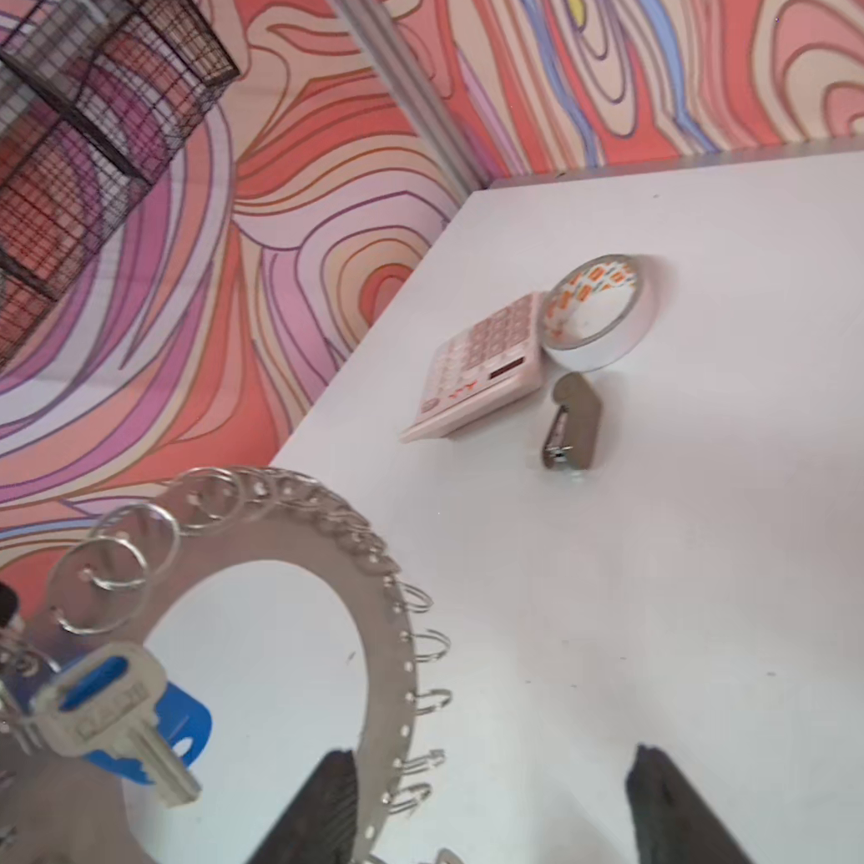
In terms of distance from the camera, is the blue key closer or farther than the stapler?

closer

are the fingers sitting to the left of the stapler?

Yes.

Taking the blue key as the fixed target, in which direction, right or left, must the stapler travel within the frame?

left

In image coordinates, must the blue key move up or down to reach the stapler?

up

